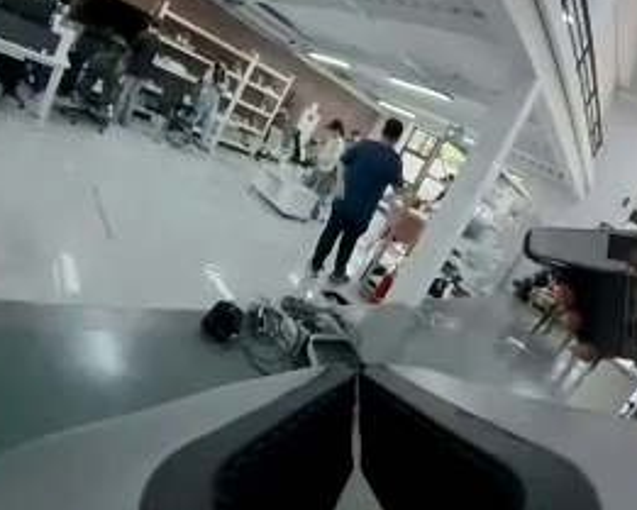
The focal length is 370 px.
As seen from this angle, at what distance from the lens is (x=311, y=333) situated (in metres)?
2.023

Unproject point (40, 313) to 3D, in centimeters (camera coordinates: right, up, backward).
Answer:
(-106.6, -25.8, -128.1)

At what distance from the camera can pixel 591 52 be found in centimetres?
354.4

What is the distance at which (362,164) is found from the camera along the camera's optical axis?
3342mm

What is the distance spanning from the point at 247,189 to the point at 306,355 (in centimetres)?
400.9

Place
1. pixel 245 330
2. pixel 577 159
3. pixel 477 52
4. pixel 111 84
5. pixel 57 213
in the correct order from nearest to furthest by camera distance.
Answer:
pixel 245 330 < pixel 57 213 < pixel 477 52 < pixel 111 84 < pixel 577 159

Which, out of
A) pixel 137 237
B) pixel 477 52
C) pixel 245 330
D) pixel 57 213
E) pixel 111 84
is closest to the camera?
pixel 245 330

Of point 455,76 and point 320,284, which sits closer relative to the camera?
point 320,284

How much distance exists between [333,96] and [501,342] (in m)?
4.651

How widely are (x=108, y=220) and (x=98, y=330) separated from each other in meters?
1.622

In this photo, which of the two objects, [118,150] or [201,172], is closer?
[118,150]

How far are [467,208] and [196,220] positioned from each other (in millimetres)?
2549

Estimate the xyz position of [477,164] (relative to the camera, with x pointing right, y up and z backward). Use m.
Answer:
(1.390, 0.765, -2.976)

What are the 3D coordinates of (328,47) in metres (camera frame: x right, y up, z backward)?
(0.110, 3.248, -5.208)

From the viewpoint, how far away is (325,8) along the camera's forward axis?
391.0 cm

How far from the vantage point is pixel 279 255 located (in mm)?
3843

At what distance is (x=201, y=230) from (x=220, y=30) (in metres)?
3.809

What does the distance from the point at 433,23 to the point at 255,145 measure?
3.937 m

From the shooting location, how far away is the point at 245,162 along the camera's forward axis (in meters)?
6.447

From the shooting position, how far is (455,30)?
9.155 ft

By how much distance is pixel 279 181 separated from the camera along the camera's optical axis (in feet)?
16.797

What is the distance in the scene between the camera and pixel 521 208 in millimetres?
4094

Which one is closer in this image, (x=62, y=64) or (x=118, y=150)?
(x=62, y=64)
